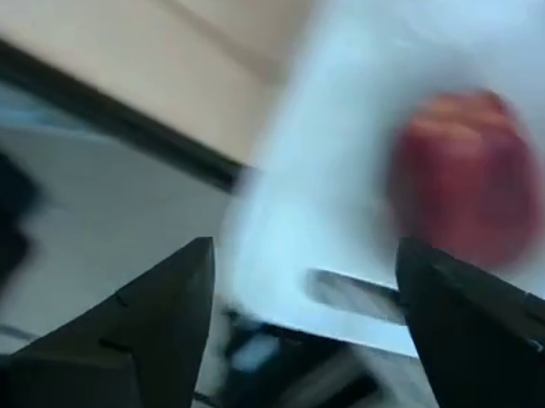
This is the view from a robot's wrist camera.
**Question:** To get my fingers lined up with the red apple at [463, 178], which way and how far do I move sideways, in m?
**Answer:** right: 0.067 m

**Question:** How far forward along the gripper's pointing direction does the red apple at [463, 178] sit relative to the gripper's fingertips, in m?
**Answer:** roughly 0.079 m

